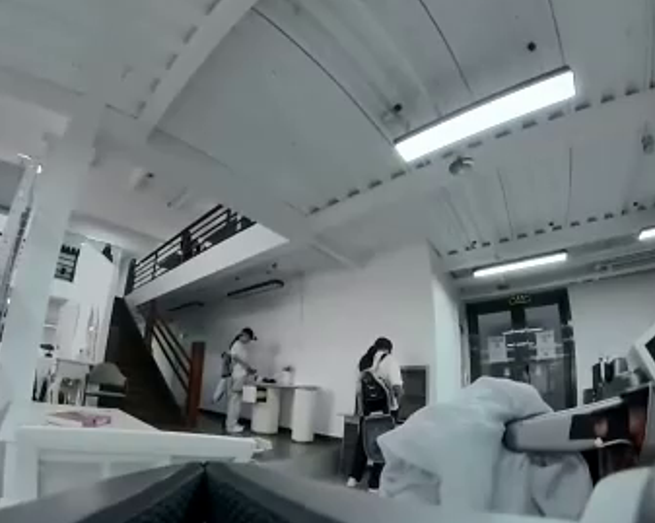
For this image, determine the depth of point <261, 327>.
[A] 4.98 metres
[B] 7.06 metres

A

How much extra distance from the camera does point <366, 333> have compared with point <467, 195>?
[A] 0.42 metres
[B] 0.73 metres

B

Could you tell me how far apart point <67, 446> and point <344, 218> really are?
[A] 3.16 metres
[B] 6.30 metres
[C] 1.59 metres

A

